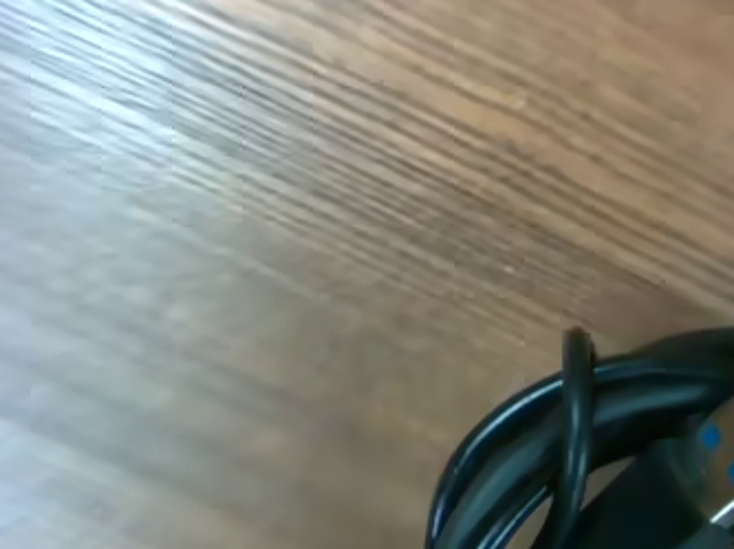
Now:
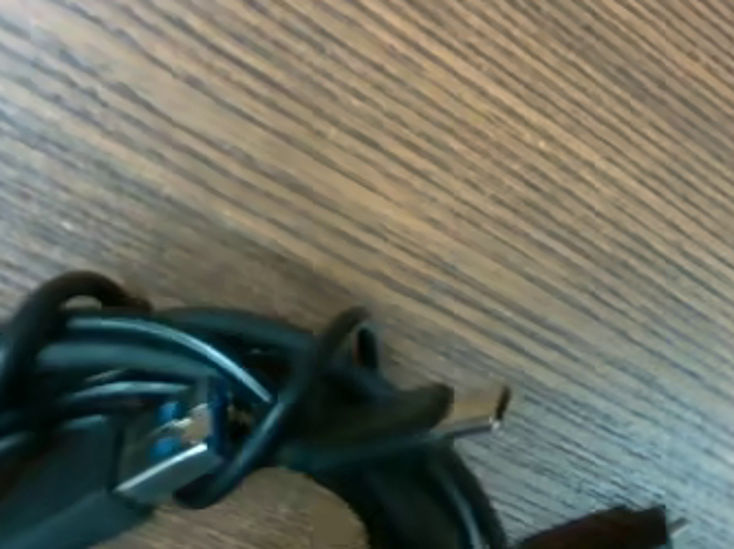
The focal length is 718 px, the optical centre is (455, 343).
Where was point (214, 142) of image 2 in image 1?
[610, 202]
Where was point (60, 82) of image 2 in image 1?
[505, 168]
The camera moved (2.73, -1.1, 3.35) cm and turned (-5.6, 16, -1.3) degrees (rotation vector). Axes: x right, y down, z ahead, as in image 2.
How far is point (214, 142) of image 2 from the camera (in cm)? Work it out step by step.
Same point in image 1: (610, 202)
Lens distortion: small
With the camera's turn undone = (610, 202) rotated by (5.6, -16, 1.3) degrees = (412, 132)
Shift in x = 412 - 214 = 198 px
Pixels from centre = 412 - 455 = -43 px
Depth = (focal length · move right - pixels from centre · move ahead) / shift = (718 · 2.73 - (-43) · 3.35) / 198 = (1960.14 - (-144.05)) / 198 = 2104.19 / 198 = 10.6 cm
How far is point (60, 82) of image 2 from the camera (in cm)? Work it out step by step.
Same point in image 1: (505, 168)
Lens distortion: small
With the camera's turn undone = (505, 168) rotated by (5.6, -16, 1.3) degrees = (306, 86)
Shift in x = 306 - 60 = 246 px
Pixels from centre = 306 - 455 = -149 px
Depth = (focal length · move right - pixels from centre · move ahead) / shift = (718 · 2.73 - (-149) · 3.35) / 246 = (1960.14 - (-499.15)) / 246 = 2459.29 / 246 = 10.0 cm
